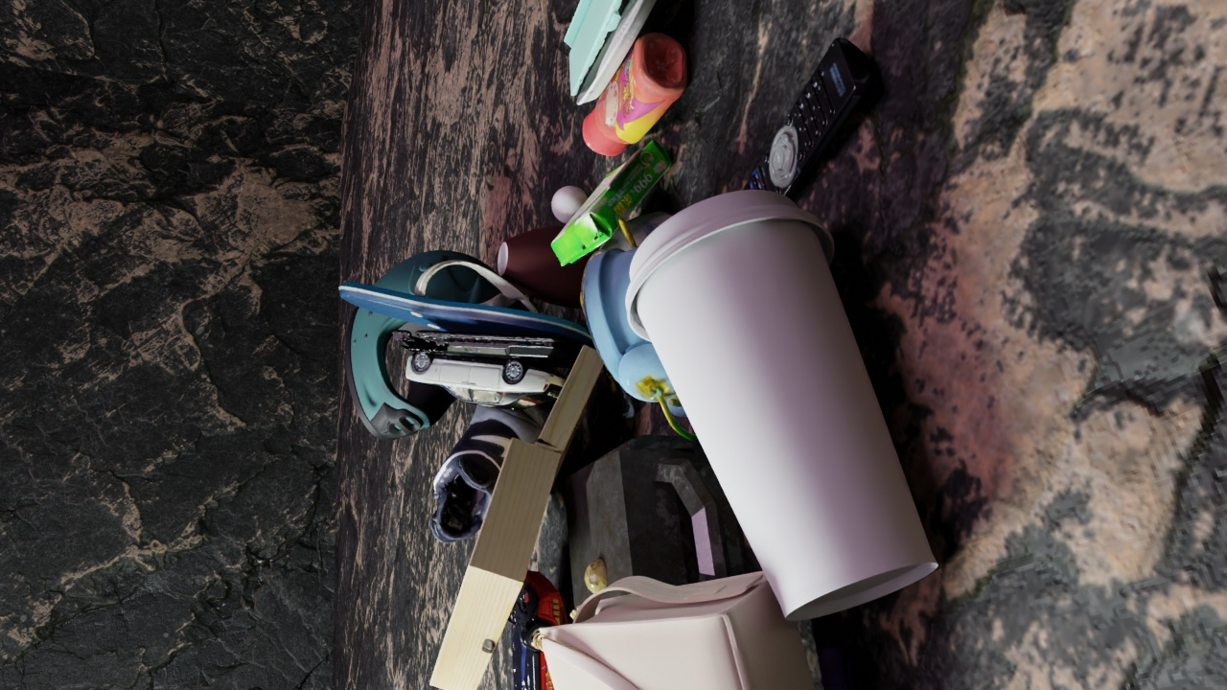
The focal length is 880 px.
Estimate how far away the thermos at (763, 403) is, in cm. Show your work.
Edge pixels: (703, 200), (839, 612)
Physical span across the view: about 24.6 cm
Span in the image = sqrt((839 - 703)^2 + (612 - 200)^2) = 434 px
Distance from the camera = focal length * physical span / span in the image = 880 * 24.6 / 434 = 49.9 cm
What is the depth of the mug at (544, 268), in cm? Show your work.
Edge pixels: (496, 262), (587, 262)
Physical span across the view: about 9.7 cm
Span in the image = 587 - 496 = 91 px
Distance from the camera = focal length * physical span / span in the image = 880 * 9.7 / 91 = 93.8 cm
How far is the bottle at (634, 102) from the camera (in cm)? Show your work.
Edge pixels: (676, 40), (601, 155)
Physical span across the view: about 12.4 cm
Span in the image = sqrt((676 - 601)^2 + (155 - 40)^2) = 137 px
Distance from the camera = focal length * physical span / span in the image = 880 * 12.4 / 137 = 79.6 cm
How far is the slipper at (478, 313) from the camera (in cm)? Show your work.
Edge pixels: (342, 283), (591, 340)
Physical span across the view: about 27.1 cm
Span in the image = sqrt((591 - 342)^2 + (340 - 283)^2) = 255 px
Distance from the camera = focal length * physical span / span in the image = 880 * 27.1 / 255 = 93.5 cm
